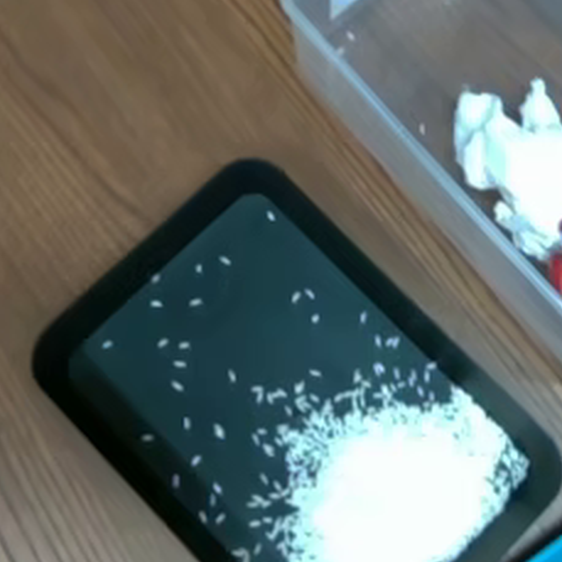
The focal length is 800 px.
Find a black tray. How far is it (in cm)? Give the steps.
Pixel: (244, 268)
Endpoints: (180, 538), (421, 314)
Span in pixels = √((421 - 180)² + (538 - 314)²) = 329 px
Physical span ≈ 19.7 cm
Distance from the camera = focal length · physical span / span in pixels = 800 · 19.7 / 329 = 47.9 cm
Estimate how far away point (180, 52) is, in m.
0.538
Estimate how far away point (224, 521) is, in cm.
47.1
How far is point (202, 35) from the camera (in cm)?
54.2
